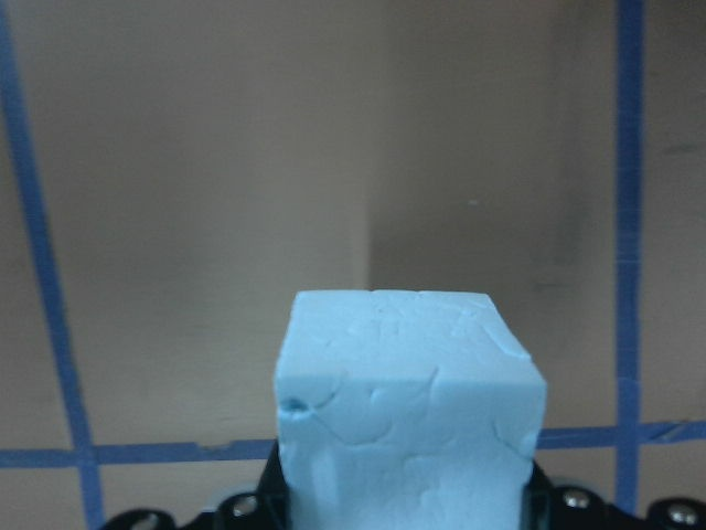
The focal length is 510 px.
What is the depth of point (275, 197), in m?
0.209
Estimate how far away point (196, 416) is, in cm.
22.9
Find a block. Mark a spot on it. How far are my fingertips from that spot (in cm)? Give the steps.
Where the fingertips would meet: pixel (393, 451), depth: about 16.0 cm
Block: pixel (410, 392), depth: about 11.7 cm
Ahead = object depth - fingertip depth = 11.7 - 16.0 = -4.3 cm
Right of the fingertips: about 0.1 cm
Down from the fingertips: about -2.9 cm
Straight-line distance = sqrt(ahead^2 + right^2 + down^2) = sqrt((-4.3)^2 + 0.1^2 + (-2.9)^2) = 5.2 cm
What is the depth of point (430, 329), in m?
0.140
